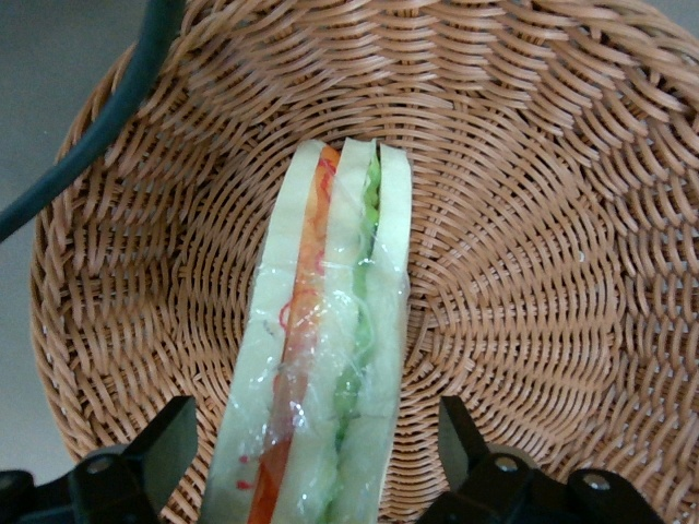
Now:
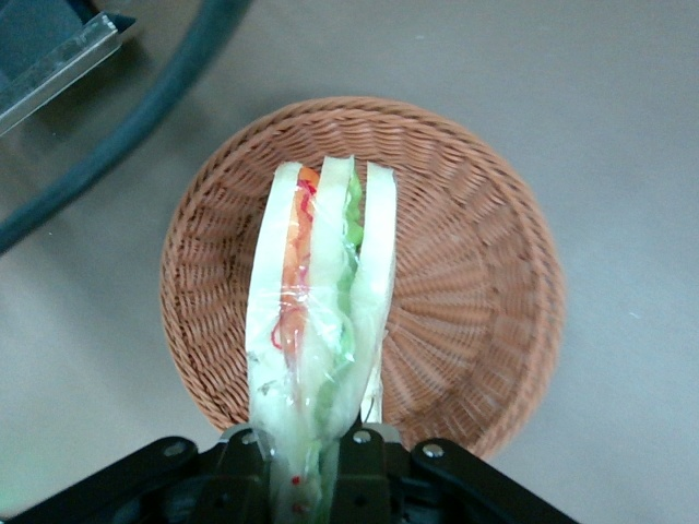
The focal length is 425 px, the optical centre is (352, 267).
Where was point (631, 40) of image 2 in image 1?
out of view
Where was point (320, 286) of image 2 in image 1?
moved
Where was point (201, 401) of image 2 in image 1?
hidden
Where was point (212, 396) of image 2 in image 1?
hidden
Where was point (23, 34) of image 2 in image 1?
out of view
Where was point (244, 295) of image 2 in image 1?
[195, 291]
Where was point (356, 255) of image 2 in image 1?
moved
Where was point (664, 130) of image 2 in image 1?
out of view
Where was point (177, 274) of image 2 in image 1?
[69, 244]
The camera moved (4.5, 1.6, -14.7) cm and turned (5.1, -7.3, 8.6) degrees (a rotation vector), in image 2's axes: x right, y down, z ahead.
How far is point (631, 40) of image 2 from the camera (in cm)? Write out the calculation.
In image 1: out of view, so can't triangulate
Estimated depth ~ 29.5 cm
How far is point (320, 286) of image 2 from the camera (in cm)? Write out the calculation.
In image 1: it moved, so can't triangulate
Estimated depth ~ 13.7 cm
